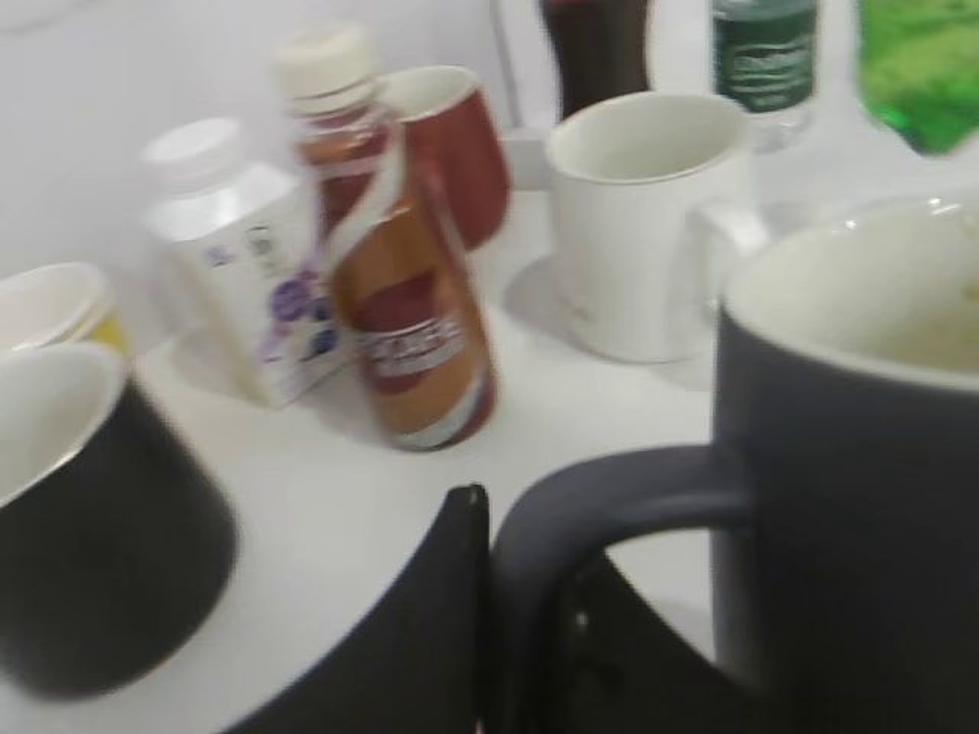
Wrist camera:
Query: Sliding the cup away from the white mug? Push it right or left, as the camera sees it? Answer in JSON.
Result: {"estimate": "left"}
Query: For a person facing the camera, which one is on their right, the white mug or the cup? Answer in JSON.
Result: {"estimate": "the cup"}
